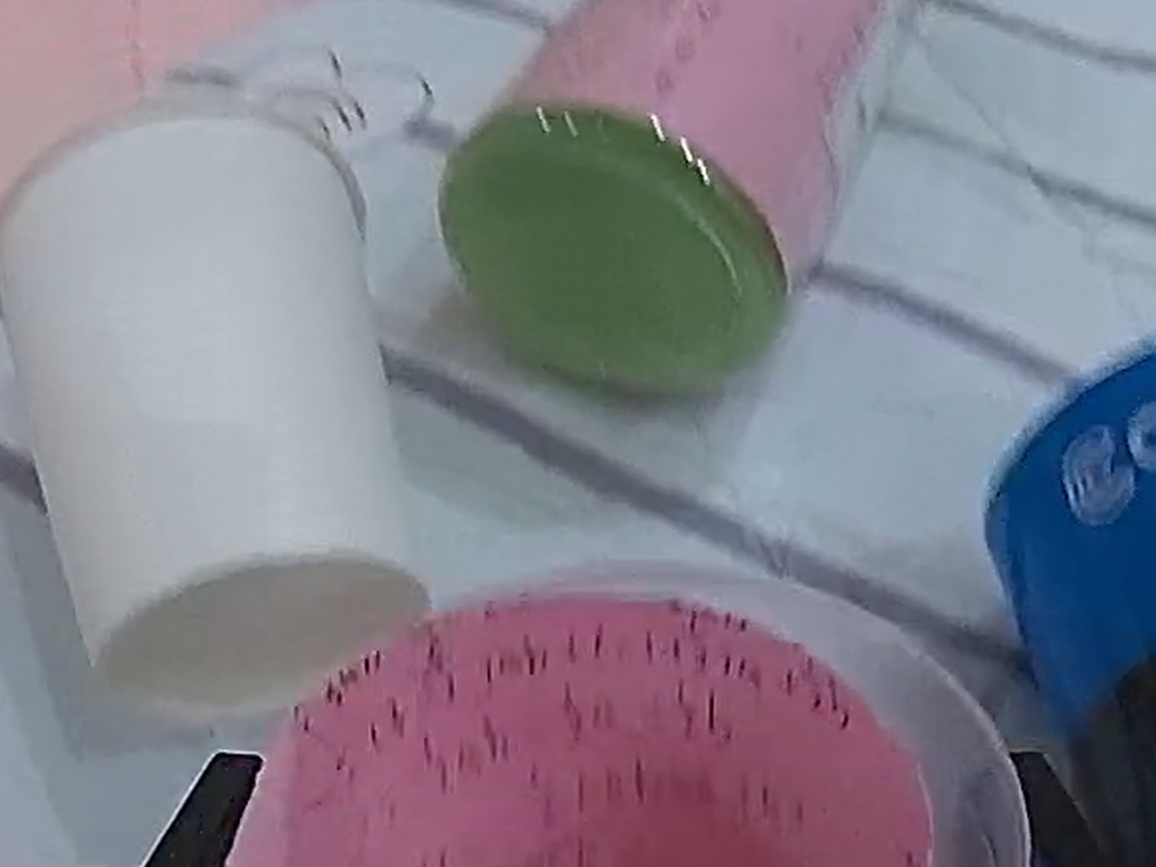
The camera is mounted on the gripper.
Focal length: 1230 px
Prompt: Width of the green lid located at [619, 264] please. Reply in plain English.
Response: The physical width of the green lid located at [619, 264] comes out to 6.3 centimetres.

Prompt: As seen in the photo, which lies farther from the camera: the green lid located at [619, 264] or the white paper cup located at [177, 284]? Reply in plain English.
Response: Checking the green lid located at [619, 264] against the white paper cup located at [177, 284], the farther from the camera turns out to be the green lid.

